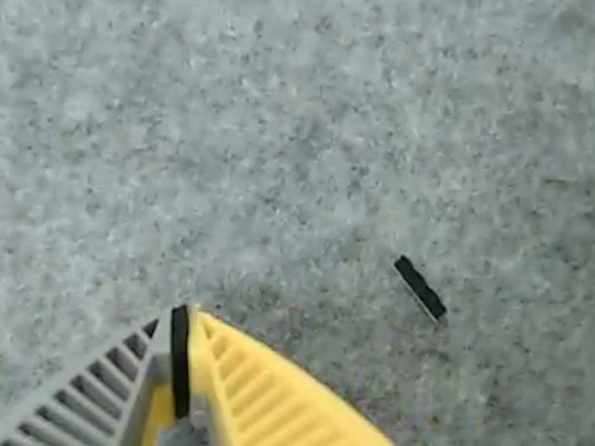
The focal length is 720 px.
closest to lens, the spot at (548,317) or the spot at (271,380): the spot at (271,380)
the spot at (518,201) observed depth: 14 cm
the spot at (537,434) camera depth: 14 cm
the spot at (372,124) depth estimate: 14 cm
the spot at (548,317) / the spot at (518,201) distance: 2 cm
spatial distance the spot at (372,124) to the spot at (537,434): 6 cm
